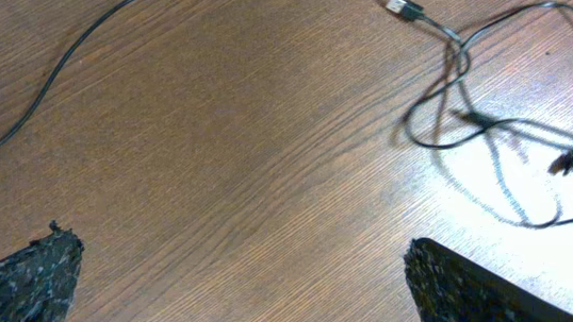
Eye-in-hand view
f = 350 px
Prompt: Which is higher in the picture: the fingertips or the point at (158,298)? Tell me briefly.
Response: The fingertips are higher in the picture.

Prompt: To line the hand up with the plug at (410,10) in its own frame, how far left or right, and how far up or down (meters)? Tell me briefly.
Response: It's 0.142 m to the right and 0.035 m up.

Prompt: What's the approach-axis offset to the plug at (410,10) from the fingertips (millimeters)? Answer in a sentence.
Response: Only counting the approach direction, the plug at (410,10) is forward of the fingertip plane by 251 mm.

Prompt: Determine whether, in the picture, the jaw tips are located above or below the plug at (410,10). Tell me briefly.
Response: The jaw tips appear below the plug at (410,10) in the picture.

